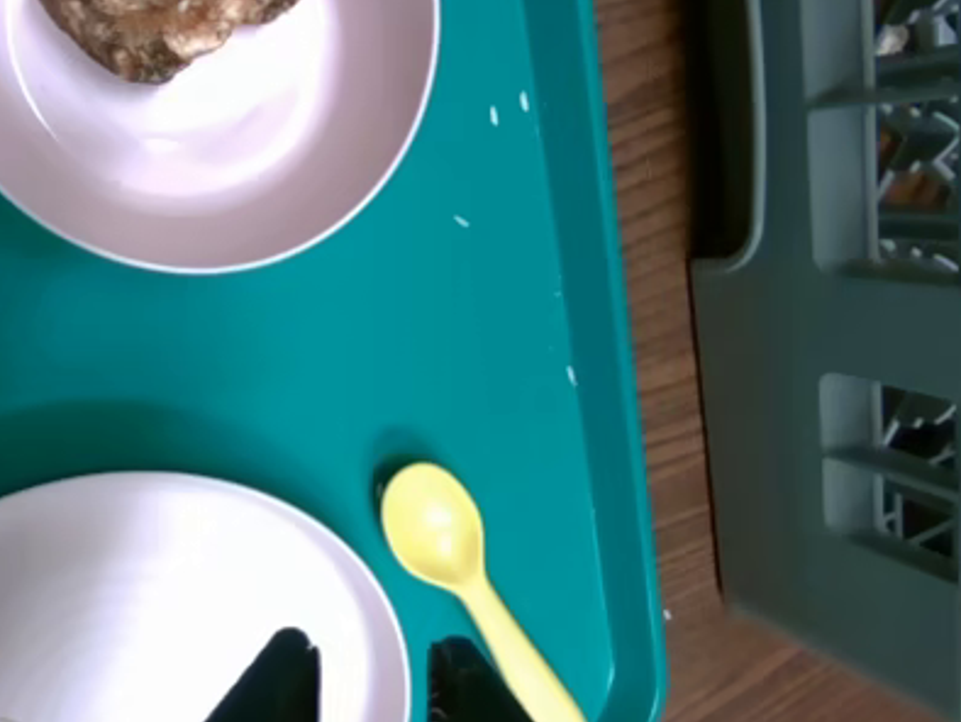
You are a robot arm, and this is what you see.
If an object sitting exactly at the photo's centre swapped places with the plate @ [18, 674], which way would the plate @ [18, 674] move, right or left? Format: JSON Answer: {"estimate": "right"}
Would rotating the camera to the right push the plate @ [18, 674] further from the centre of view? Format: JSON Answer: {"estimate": "yes"}
